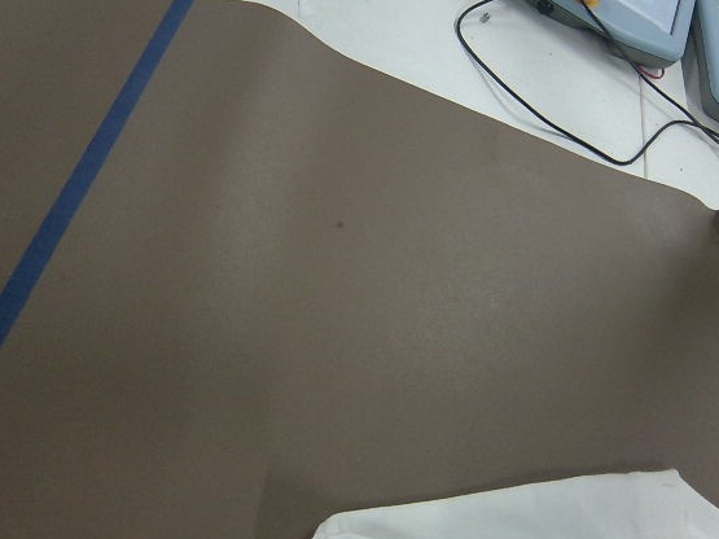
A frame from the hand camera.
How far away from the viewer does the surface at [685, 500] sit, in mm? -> Approximately 301 millimetres.
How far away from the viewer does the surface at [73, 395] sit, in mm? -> Approximately 230 millimetres.
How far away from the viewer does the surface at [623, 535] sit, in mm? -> Approximately 281 millimetres.
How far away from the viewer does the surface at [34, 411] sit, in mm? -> Approximately 223 millimetres.
